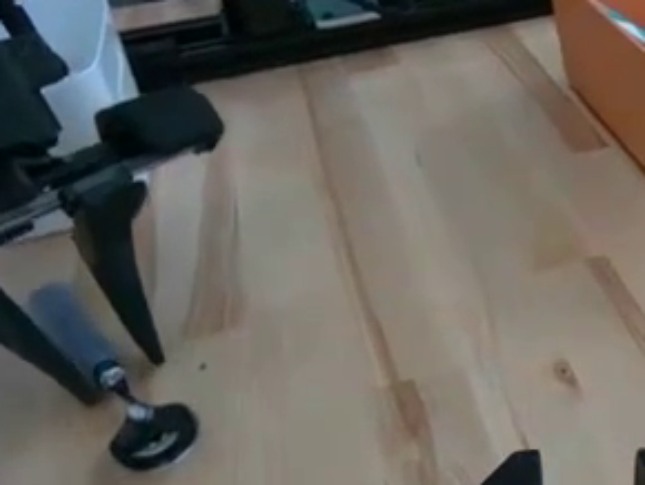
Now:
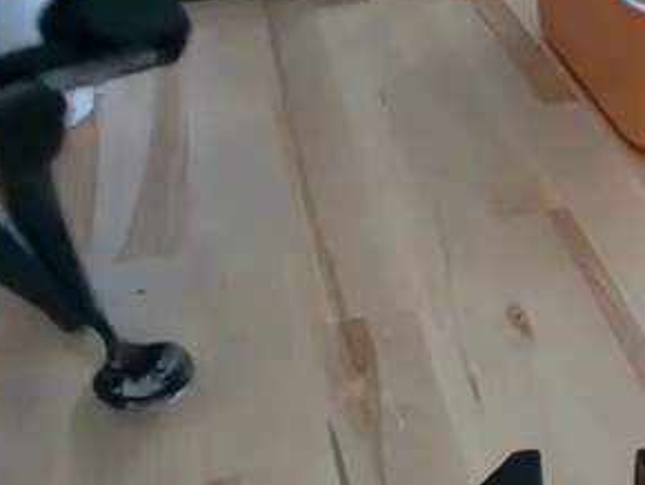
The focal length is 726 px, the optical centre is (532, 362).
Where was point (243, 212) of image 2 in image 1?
[293, 282]
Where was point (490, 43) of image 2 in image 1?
[518, 95]
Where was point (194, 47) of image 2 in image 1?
[235, 128]
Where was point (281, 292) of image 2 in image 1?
[334, 359]
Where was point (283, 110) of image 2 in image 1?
[325, 178]
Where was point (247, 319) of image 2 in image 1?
[304, 388]
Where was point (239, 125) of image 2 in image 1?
[284, 196]
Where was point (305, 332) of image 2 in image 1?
[360, 398]
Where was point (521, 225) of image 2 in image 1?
[560, 277]
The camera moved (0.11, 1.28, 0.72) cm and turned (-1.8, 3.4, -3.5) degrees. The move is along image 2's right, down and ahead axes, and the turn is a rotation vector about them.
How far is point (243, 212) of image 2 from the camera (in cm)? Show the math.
In image 1: (293, 282)
Lens distortion: small
With the camera's turn undone = (293, 282) rotated by (1.8, -3.4, 3.5) degrees = (249, 241)
Shift in y = 241 - 212 = 29 px
Pixels from centre = 241 - 362 = -121 px
Depth = (focal length × move down - pixels from centre × move ahead) / shift = (726 × 1.28 - (-121) × 0.72) / 29 = (929.28 - (-87.12)) / 29 = 1016.4 / 29 = 35.0 cm
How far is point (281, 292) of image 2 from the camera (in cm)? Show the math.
In image 1: (334, 359)
Lens distortion: small
With the camera's turn undone = (334, 359) rotated by (1.8, -3.4, 3.5) degrees = (288, 322)
Shift in y = 322 - 292 = 30 px
Pixels from centre = 322 - 362 = -40 px
Depth = (focal length × move down - pixels from centre × move ahead) / shift = (726 × 1.28 - (-40) × 0.72) / 30 = (929.28 - (-28.8)) / 30 = 958.08 / 30 = 31.9 cm
